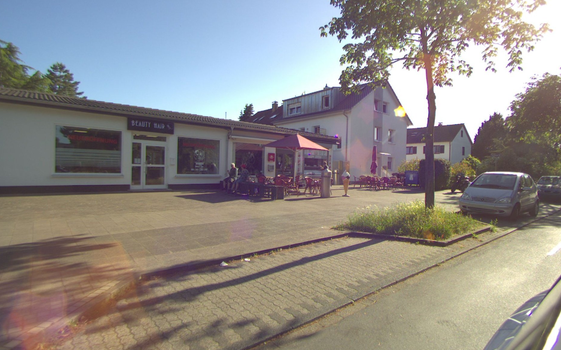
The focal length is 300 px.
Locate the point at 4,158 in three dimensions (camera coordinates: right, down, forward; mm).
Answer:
(-9656, -564, 10386)

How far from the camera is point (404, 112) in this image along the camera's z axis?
1252 inches

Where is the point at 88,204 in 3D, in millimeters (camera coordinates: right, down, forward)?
(-5917, 878, 9189)

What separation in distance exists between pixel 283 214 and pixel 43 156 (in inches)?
373

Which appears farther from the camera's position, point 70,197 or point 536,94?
point 536,94

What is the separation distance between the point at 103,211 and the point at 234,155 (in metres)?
8.83

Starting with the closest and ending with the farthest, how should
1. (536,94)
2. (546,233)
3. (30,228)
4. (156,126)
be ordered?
1. (30,228)
2. (546,233)
3. (156,126)
4. (536,94)

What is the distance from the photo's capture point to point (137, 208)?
29.4 feet

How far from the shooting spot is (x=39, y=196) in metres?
10.2

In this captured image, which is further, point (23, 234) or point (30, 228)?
point (30, 228)

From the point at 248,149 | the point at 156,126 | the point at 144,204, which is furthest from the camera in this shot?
the point at 248,149

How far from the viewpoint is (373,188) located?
20.1m

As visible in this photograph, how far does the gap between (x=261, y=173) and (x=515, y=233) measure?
11.9 meters

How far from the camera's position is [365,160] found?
27.6m

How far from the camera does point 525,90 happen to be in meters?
22.7

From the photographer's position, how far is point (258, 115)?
1688 inches

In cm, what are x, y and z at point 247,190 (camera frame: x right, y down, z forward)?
(-153, 67, 1376)

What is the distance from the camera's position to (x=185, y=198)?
37.6ft

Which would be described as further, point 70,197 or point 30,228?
point 70,197

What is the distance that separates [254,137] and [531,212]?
503 inches

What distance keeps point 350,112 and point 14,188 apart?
75.1 feet

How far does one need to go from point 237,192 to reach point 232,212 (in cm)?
542

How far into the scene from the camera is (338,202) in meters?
11.7
